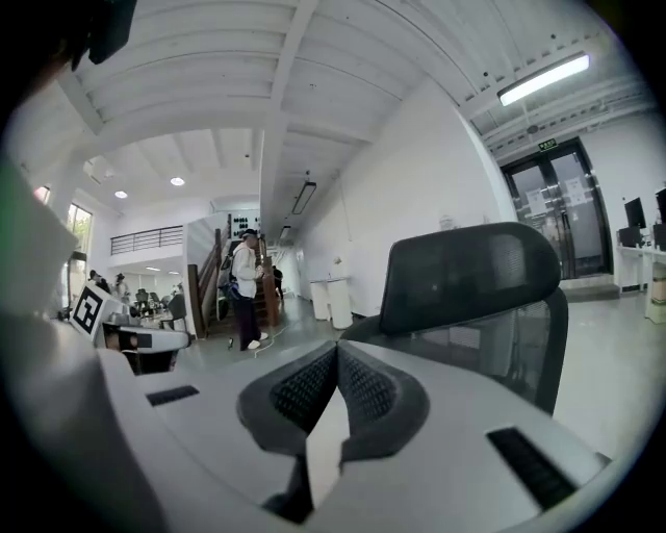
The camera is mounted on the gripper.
Which is the more faraway one, the point at <369, 143> or the point at <313, 288>? point at <313, 288>
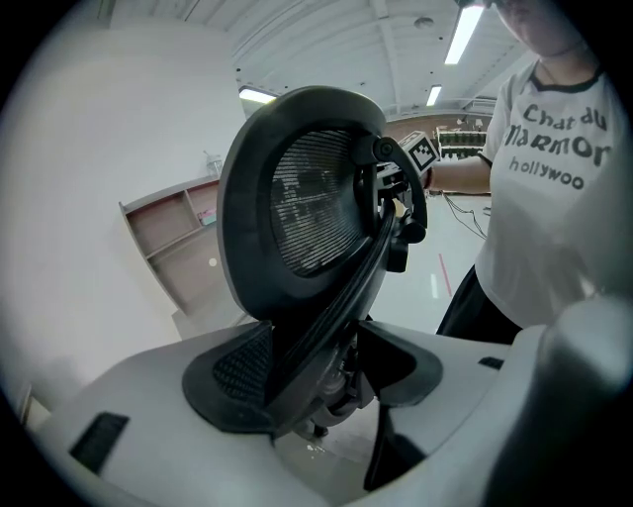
Which is the more faraway one, the point at <430, 184> or the point at <233, 266>? point at <430, 184>
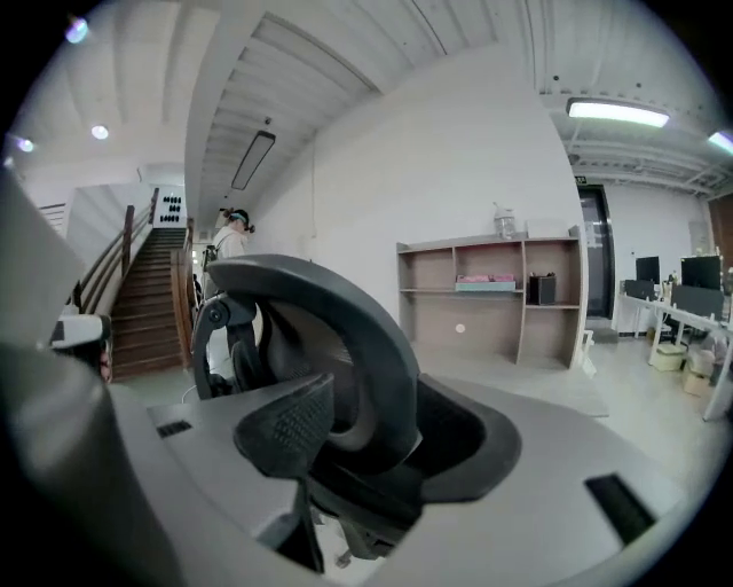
Which is the more faraway one, the point at <415, 153> or the point at <503, 221>? point at <415, 153>
